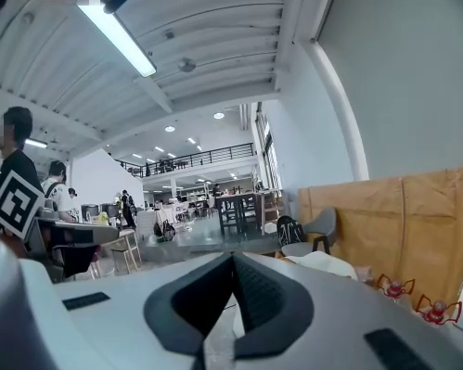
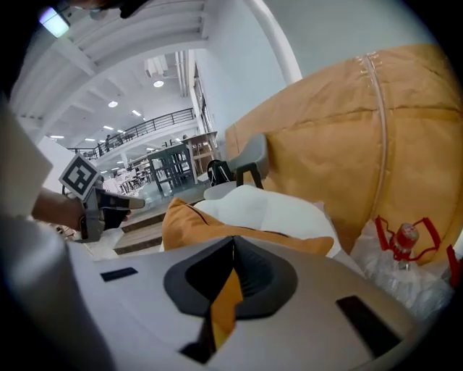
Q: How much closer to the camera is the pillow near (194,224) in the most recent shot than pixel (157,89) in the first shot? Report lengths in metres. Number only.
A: 1.49
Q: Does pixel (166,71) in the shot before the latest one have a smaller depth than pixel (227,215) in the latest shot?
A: no
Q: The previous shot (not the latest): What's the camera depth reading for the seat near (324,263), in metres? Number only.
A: 0.74
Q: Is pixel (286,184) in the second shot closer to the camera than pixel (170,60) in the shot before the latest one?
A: yes
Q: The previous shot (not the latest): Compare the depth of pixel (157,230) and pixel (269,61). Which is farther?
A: pixel (157,230)
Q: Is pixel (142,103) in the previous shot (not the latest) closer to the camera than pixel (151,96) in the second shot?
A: yes
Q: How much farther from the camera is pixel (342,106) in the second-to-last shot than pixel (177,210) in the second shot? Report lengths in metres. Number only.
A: 0.58
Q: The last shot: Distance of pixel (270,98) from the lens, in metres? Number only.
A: 0.58
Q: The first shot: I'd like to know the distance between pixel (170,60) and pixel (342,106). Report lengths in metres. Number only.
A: 2.02
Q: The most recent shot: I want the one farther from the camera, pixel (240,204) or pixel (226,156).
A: pixel (226,156)
